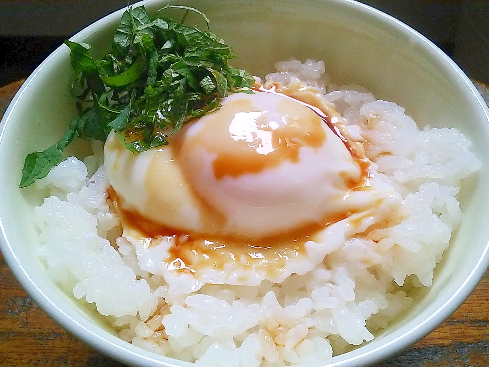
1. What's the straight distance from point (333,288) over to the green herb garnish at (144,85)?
67 mm
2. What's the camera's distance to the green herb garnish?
191 mm
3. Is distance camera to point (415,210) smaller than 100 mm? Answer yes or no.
no
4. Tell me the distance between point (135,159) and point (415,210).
66 mm
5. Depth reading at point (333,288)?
176 mm
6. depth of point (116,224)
187 mm
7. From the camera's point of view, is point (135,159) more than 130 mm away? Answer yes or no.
yes
